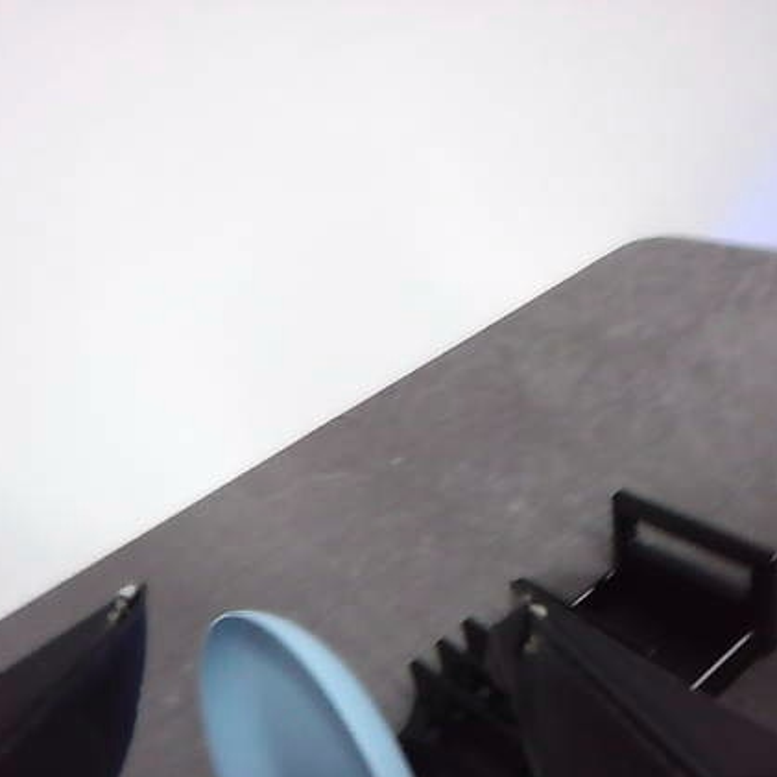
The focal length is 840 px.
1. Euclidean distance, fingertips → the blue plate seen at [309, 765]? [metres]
0.357
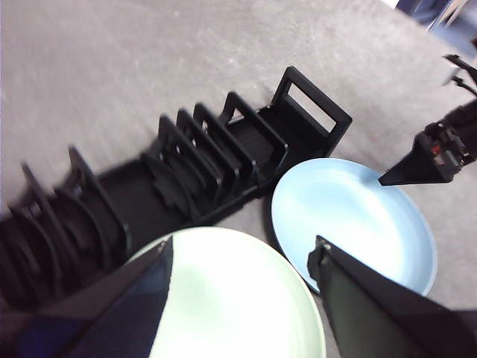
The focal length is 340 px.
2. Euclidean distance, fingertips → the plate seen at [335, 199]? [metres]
0.335
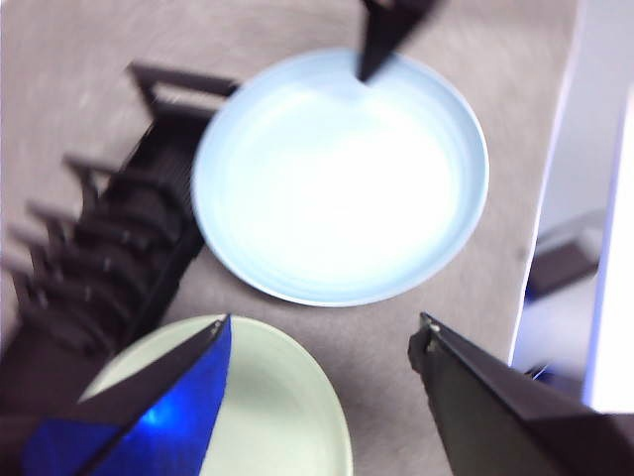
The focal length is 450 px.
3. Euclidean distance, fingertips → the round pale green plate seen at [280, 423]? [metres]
0.211
